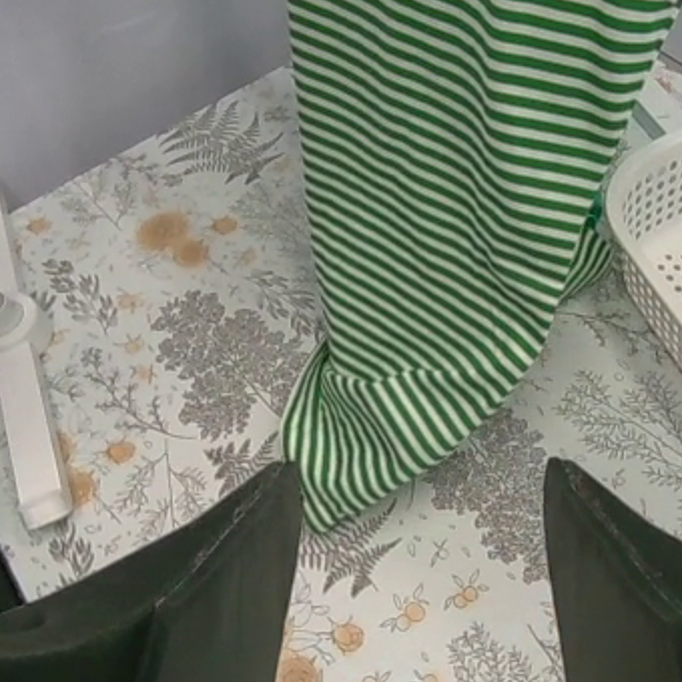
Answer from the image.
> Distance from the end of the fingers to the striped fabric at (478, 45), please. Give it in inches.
10.8 inches.
